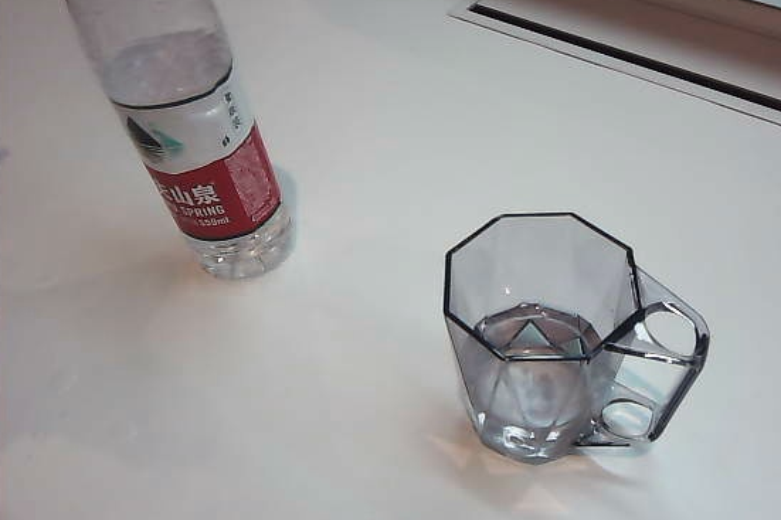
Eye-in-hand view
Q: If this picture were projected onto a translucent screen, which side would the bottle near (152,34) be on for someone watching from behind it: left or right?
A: Right
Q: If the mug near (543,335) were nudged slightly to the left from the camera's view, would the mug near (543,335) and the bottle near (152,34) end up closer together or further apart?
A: Closer together
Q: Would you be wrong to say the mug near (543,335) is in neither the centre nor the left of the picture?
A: No
